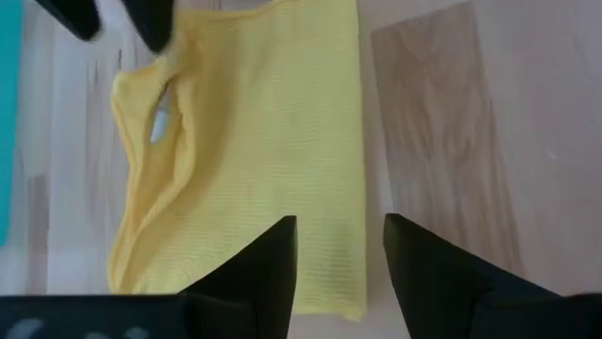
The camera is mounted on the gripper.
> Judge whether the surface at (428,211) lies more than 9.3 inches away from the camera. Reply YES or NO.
NO
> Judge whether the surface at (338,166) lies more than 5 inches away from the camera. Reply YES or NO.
YES
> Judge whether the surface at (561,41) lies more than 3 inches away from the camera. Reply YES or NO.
YES
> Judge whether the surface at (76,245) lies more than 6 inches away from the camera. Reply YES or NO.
YES
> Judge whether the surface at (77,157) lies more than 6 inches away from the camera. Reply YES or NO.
YES
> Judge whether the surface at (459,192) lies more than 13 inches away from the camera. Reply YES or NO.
NO
